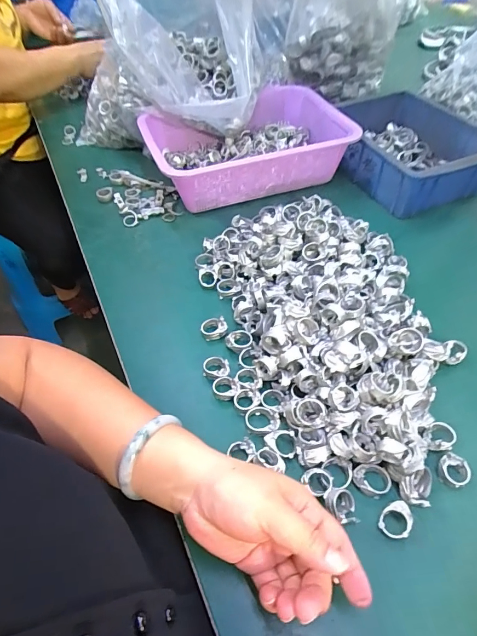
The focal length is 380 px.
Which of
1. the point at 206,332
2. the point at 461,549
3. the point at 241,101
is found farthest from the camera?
the point at 241,101

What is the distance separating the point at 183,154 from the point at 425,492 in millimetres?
601

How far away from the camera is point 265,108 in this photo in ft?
2.277

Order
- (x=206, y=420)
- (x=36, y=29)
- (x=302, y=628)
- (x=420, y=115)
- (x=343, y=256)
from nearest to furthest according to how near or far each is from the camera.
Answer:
1. (x=302, y=628)
2. (x=206, y=420)
3. (x=343, y=256)
4. (x=420, y=115)
5. (x=36, y=29)

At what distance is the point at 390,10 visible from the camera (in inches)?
27.85

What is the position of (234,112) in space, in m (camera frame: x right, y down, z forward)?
(-0.008, -0.295, 0.583)

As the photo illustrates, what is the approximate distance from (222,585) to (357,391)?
0.196m

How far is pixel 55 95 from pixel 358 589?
1.034 m

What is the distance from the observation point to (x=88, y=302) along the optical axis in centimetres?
122.8

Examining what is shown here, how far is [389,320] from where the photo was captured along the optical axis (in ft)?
1.280

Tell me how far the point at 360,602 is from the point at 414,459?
0.117 meters

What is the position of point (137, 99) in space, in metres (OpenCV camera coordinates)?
(-0.160, -0.339, 0.629)

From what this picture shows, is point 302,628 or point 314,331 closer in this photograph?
point 302,628

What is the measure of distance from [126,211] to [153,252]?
9.7 cm

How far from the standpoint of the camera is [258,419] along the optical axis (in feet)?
1.177

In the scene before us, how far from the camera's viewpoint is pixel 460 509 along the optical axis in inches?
11.88

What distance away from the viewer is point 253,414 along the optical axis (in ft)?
1.184

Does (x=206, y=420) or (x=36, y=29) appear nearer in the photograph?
(x=206, y=420)

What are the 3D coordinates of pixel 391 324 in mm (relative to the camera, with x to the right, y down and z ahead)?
(155, 9, 389)

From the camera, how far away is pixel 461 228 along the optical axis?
0.566 meters

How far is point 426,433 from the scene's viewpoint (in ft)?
1.093

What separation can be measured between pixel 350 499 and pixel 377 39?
2.548 ft

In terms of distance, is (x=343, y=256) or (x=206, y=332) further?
(x=343, y=256)
